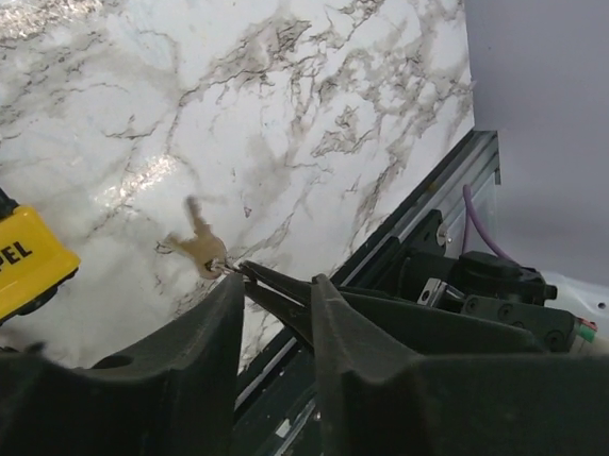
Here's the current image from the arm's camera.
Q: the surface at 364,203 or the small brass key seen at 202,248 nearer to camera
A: the small brass key seen at 202,248
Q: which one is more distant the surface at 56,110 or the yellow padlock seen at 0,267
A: the surface at 56,110
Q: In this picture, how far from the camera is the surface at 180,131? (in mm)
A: 251mm
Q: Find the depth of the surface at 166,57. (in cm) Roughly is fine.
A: 24cm
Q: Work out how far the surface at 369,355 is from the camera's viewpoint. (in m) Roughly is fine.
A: 0.08m
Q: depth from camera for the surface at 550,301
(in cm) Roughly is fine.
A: 36cm
